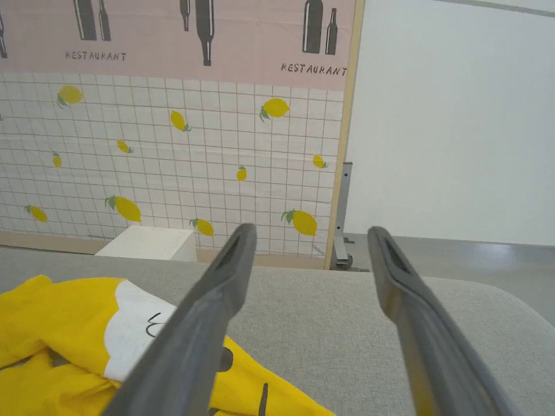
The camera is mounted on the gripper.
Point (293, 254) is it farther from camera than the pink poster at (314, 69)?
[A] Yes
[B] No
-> A
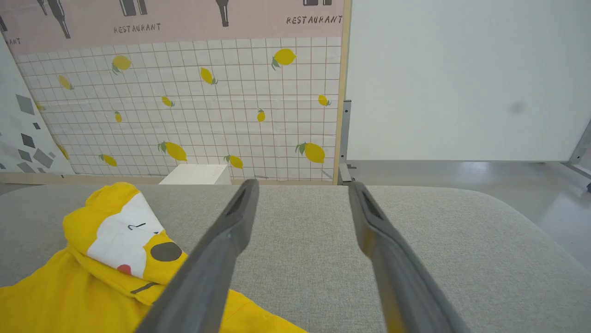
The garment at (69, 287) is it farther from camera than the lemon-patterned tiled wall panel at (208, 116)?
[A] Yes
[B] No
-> B
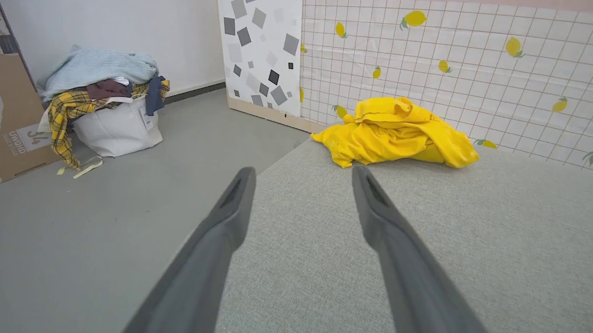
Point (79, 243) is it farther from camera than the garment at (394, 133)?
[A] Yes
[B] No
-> A
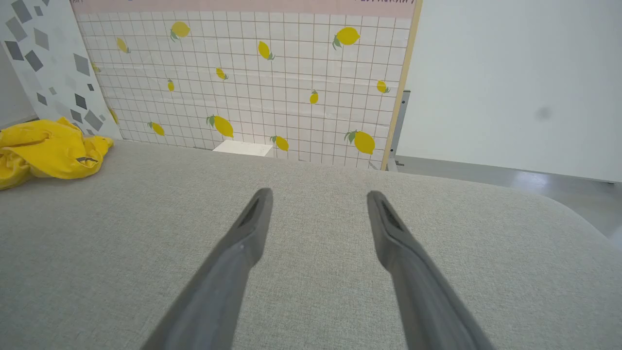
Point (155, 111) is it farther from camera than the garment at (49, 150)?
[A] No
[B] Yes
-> B
